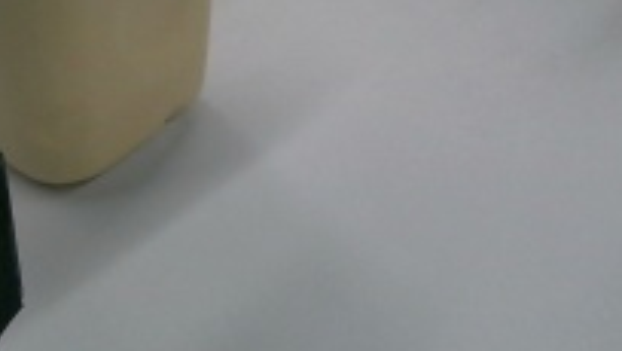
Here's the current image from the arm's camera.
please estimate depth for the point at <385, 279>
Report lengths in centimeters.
It's about 22.3 centimeters away.
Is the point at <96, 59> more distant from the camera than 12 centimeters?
Yes
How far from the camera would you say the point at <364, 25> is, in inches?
Approximately 12.5 inches.
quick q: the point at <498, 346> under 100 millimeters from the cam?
No
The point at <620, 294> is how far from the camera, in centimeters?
It's roughly 23.5 centimeters from the lens.
